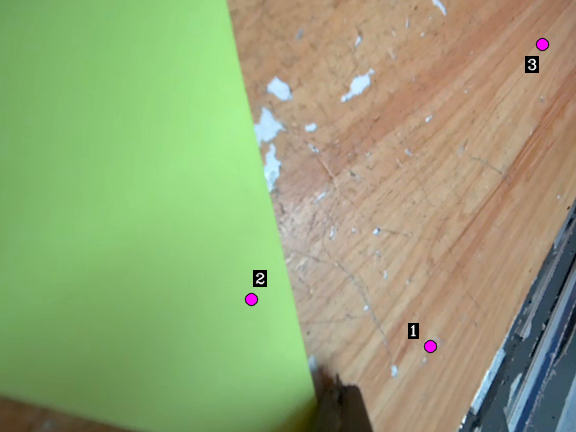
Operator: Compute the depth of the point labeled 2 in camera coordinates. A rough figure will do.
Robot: 0.08 m
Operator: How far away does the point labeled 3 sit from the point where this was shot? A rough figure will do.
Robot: 0.15 m
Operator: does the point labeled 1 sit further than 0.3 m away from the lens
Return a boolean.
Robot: false
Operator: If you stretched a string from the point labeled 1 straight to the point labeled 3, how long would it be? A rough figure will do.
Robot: 0.15 m
